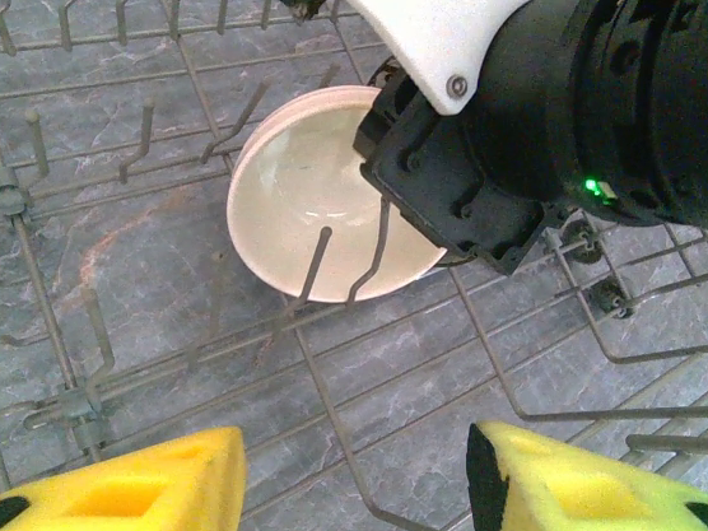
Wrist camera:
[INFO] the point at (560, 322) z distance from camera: 37.9cm
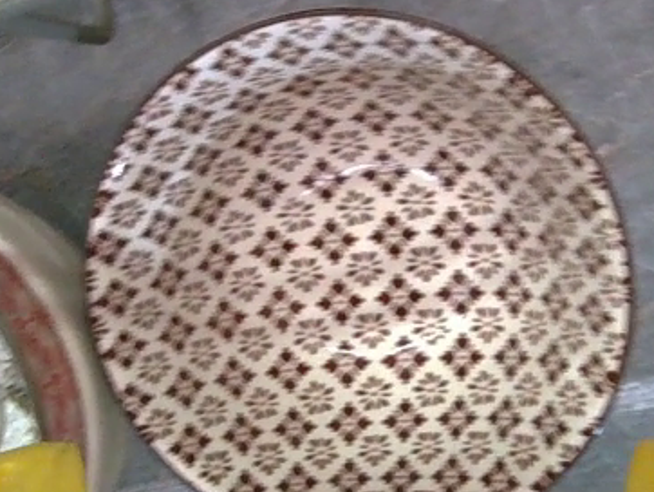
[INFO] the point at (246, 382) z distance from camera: 18.9cm
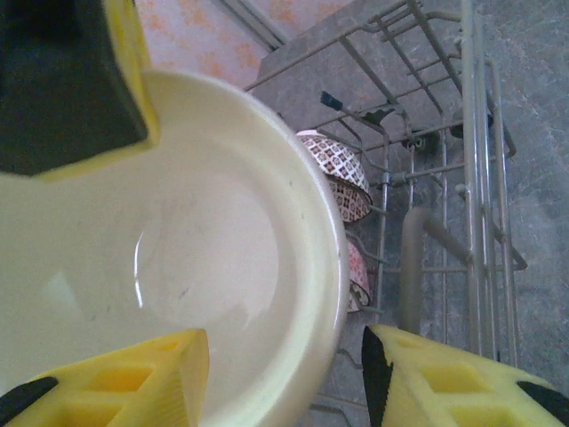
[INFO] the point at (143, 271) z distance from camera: 13.2cm
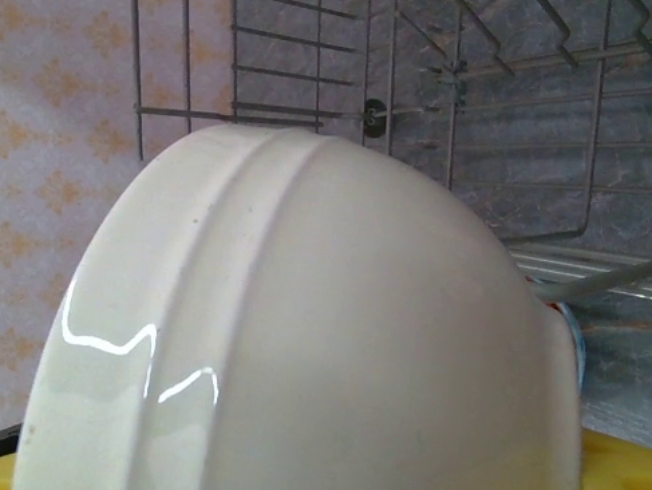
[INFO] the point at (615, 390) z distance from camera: 34.2cm
